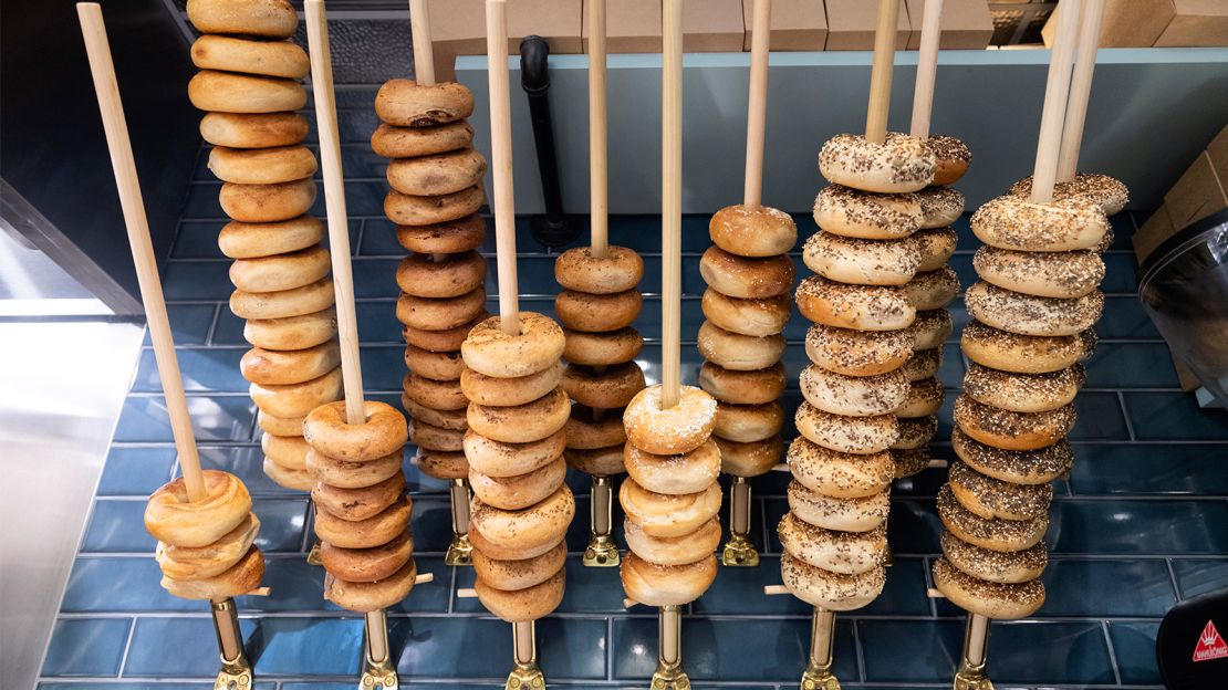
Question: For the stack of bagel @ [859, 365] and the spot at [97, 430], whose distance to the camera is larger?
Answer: the spot at [97, 430]

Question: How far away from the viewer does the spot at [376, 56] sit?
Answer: roughly 190.8 centimetres

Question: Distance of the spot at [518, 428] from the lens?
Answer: roughly 140.8 centimetres

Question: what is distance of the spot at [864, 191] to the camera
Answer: roughly 135.2 centimetres

